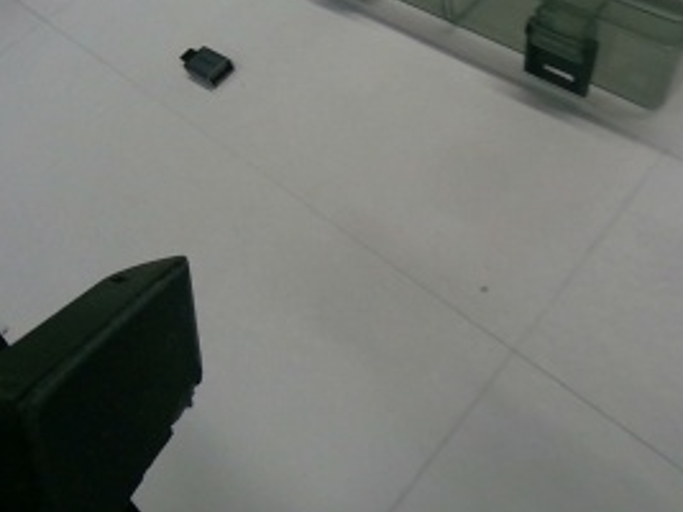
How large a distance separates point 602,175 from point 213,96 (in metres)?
0.171

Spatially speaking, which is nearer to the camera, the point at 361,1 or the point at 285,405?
the point at 285,405

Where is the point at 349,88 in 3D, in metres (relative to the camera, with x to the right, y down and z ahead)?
(0.004, -0.072, 0.239)

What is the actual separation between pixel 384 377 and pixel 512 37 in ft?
0.460

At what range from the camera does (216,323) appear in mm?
204

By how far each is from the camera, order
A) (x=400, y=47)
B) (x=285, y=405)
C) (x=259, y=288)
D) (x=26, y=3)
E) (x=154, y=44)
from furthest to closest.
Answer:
1. (x=26, y=3)
2. (x=154, y=44)
3. (x=400, y=47)
4. (x=259, y=288)
5. (x=285, y=405)

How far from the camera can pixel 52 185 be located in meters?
0.259

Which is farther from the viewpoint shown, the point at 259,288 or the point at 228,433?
the point at 259,288

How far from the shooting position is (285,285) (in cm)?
20.3

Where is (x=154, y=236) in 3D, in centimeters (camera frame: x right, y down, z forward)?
(-7.2, -0.8, 23.0)

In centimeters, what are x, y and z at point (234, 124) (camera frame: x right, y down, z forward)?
(-4.5, -5.7, 24.7)

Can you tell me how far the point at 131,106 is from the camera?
270mm

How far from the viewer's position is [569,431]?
154 millimetres

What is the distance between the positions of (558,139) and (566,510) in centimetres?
12.7

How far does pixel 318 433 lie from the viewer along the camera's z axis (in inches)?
6.93

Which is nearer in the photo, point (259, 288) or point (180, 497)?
point (180, 497)

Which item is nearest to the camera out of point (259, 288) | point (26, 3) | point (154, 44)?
point (259, 288)

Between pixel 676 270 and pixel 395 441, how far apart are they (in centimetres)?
10.4

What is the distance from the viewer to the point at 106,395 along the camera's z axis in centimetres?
7.1

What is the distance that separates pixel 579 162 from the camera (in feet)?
0.630

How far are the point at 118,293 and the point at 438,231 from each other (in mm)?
132

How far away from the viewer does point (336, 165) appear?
22.2cm

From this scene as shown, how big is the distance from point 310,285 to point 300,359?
0.088 feet
